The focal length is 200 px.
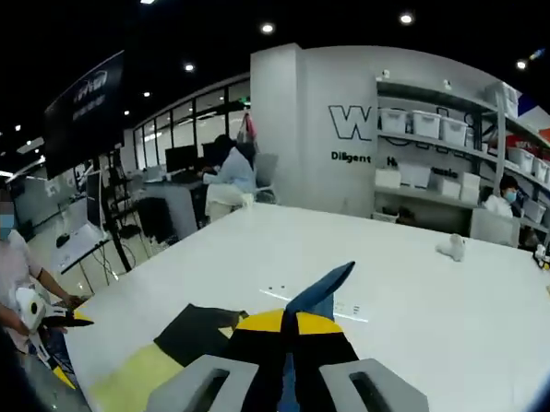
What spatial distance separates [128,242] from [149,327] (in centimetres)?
274.5

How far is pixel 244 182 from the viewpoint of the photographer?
2.08m

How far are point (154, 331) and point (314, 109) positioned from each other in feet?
8.90

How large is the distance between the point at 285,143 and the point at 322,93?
87.0 centimetres

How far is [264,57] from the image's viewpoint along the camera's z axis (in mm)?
2179

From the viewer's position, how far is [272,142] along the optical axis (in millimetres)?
2527

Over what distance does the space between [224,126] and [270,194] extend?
2.37 metres

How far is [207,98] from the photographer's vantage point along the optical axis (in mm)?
3669

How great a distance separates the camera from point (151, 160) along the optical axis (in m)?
5.23

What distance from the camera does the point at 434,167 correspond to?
71.24 inches

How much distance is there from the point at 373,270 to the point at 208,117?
433.2cm

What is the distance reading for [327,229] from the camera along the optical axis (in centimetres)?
80.7

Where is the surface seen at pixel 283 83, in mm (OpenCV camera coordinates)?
(97, -1615, 2197)

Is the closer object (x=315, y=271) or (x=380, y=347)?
(x=380, y=347)

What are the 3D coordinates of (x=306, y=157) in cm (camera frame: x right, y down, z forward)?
(43.4, -68.0, 262.2)

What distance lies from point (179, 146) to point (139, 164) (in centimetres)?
235.5

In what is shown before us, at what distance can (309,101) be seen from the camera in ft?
7.73

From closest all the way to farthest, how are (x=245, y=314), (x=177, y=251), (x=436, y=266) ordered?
(x=245, y=314) < (x=436, y=266) < (x=177, y=251)

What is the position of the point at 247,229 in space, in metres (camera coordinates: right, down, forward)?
(-0.118, 0.100, 0.842)

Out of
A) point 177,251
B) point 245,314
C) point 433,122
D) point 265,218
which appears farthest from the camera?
point 433,122

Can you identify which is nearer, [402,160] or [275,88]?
[402,160]

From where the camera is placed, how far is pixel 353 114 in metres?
2.16
